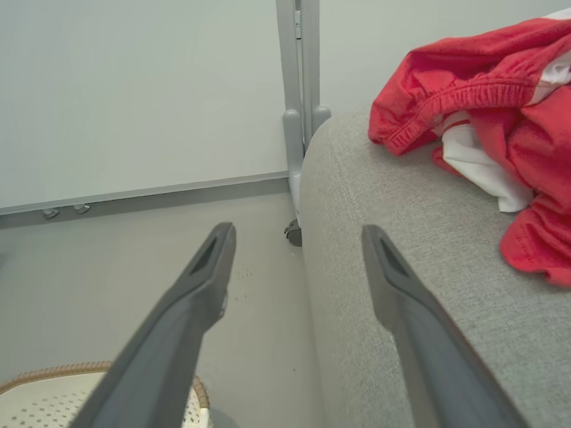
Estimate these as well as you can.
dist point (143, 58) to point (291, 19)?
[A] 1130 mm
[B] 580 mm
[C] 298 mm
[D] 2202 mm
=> [C]
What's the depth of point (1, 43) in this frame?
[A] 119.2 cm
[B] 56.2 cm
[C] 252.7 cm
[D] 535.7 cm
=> [B]
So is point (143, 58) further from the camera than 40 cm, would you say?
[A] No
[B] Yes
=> [B]
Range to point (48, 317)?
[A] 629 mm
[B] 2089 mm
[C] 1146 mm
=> [A]
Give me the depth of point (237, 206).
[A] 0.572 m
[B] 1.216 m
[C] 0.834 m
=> [C]
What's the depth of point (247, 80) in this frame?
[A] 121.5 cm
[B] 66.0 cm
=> [B]
